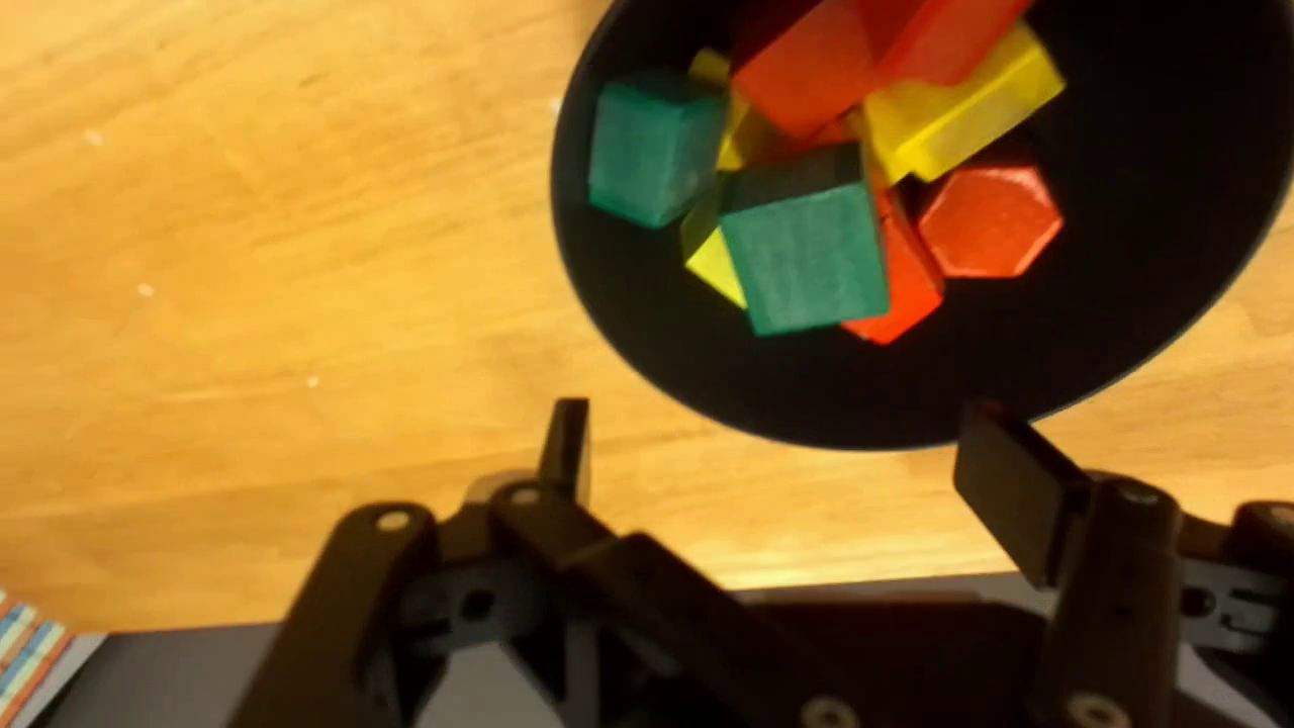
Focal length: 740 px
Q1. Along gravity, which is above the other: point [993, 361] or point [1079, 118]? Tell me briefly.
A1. The one that's higher is point [993, 361].

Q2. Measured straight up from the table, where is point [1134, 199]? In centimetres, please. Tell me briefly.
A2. Point [1134, 199] is 4.4 cm above the table.

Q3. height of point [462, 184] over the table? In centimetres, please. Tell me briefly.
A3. Relative to the table, the height of point [462, 184] is 0.0 cm.

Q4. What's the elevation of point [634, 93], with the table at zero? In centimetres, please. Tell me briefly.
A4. Measured up from the table, point [634, 93] is at 5.9 cm.

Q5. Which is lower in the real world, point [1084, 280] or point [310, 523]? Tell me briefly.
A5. Of point [1084, 280] and point [310, 523], point [310, 523] is lower.

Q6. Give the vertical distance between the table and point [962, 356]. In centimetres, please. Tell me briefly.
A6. Measured up from the table, point [962, 356] is at 5.9 cm.

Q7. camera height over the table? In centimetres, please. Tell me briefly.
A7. The lens's height over the table is 22.5 cm.

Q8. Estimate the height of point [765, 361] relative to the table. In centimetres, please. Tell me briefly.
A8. Point [765, 361] is 6.2 cm above the table.

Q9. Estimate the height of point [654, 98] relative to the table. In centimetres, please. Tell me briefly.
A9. Point [654, 98] is 6.0 cm above the table.

